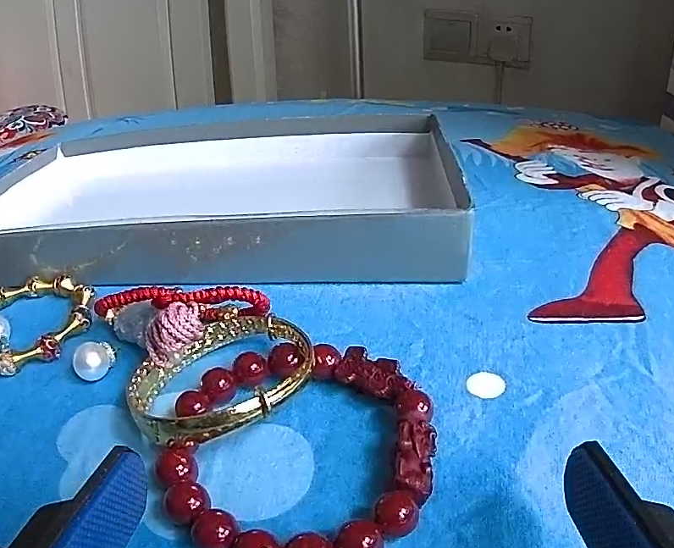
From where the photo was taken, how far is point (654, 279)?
0.697 ft

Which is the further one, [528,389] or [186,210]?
[186,210]

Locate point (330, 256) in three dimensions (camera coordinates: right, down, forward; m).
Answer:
(-0.003, -0.007, 0.211)

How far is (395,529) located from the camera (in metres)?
0.111

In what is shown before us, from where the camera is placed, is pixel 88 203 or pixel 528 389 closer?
pixel 528 389

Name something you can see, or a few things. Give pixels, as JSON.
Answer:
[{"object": "red bead bracelet", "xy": [301, 462]}]

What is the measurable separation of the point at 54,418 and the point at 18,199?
0.228 m

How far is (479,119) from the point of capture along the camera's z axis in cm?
47.9

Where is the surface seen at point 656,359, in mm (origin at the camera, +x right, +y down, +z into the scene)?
(117, 30, 164)

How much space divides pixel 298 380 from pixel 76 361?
0.086m

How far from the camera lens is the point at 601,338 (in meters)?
0.178

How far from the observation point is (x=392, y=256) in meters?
0.209

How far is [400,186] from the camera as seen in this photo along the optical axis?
1.000ft

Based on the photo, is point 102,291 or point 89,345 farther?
point 102,291

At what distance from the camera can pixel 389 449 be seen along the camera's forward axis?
14.0cm

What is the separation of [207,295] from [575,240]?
0.182 meters

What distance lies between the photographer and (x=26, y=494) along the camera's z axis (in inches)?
4.94

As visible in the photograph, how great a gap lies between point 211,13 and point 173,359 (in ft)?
2.875
